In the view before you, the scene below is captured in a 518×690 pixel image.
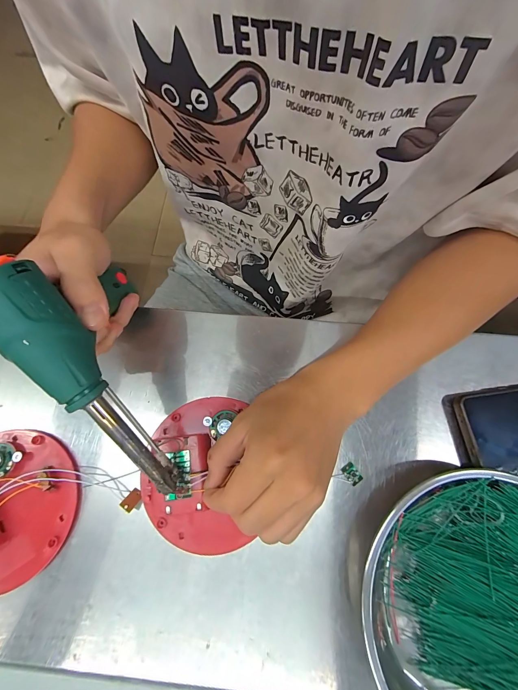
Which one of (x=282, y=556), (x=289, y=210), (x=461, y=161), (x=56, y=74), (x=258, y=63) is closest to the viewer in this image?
(x=258, y=63)

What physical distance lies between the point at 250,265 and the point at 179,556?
0.324 metres

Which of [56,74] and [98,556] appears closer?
[98,556]

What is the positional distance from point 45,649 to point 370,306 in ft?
1.507

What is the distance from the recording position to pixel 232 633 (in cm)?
22.0

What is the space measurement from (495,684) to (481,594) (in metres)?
0.062

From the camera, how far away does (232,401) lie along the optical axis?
0.862 ft

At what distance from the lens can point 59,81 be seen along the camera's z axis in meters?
0.310

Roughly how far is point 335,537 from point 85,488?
21.4 centimetres

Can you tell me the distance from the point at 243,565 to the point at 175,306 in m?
0.342

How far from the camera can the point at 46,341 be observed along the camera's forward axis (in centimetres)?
15.8

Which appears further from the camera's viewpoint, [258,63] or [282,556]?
[282,556]

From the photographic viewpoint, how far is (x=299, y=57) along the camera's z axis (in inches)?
6.38

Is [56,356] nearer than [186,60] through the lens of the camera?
Yes

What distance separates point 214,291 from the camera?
45.4 cm

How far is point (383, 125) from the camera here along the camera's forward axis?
0.165 meters

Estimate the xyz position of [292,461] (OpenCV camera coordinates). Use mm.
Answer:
(21, 73, 178)

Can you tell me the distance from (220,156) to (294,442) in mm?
242

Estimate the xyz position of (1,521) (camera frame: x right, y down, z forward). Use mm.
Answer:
(-214, 147, 238)

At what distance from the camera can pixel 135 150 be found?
328mm

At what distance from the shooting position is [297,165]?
224 mm

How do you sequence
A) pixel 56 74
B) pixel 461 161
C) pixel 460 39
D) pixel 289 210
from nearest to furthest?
1. pixel 460 39
2. pixel 461 161
3. pixel 289 210
4. pixel 56 74

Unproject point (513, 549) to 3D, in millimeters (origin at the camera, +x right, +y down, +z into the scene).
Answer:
(191, 153, 214)
